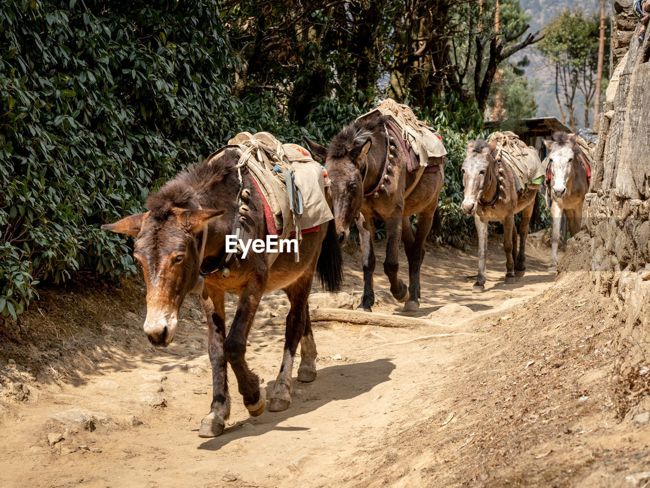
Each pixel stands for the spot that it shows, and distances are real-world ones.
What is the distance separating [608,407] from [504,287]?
773 cm

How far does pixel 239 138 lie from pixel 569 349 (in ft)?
9.81

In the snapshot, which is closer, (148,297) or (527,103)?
(148,297)

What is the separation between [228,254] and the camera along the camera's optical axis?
13.4 feet

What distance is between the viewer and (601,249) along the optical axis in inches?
176

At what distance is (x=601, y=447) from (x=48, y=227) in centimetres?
454

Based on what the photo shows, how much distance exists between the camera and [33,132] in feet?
16.4

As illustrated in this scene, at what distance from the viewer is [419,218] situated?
8.87 meters

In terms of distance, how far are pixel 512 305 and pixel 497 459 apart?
4.83 m

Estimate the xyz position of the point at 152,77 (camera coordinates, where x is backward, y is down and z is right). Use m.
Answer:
(-6.39, -1.79, -1.85)

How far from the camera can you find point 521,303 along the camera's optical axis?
6.79m

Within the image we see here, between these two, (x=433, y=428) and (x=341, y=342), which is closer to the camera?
(x=433, y=428)

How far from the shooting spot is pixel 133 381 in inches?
205

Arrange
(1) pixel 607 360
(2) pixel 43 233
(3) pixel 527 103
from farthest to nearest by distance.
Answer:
(3) pixel 527 103
(2) pixel 43 233
(1) pixel 607 360

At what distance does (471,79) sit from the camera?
2591 cm

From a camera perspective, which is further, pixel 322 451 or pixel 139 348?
pixel 139 348

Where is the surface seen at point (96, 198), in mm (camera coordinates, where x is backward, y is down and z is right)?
(-5806, -443, -2236)

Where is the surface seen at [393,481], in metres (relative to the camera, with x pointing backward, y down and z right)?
(-2.93, 1.16, 0.33)

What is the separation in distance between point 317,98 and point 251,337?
6.27 metres

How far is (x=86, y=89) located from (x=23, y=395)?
293cm

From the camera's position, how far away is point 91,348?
5514 mm

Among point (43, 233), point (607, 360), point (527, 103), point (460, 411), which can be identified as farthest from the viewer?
point (527, 103)

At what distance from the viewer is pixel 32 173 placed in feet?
16.3
